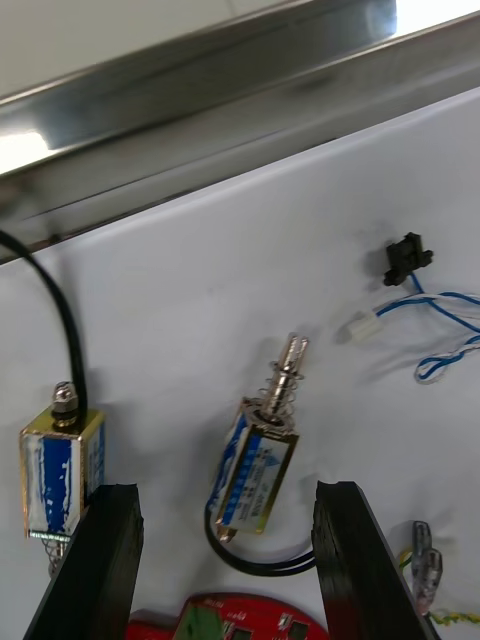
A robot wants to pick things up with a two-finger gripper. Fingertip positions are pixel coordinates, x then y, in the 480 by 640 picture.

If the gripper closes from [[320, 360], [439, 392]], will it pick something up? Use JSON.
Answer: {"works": false, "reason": "misses"}

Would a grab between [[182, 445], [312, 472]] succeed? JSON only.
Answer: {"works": true}

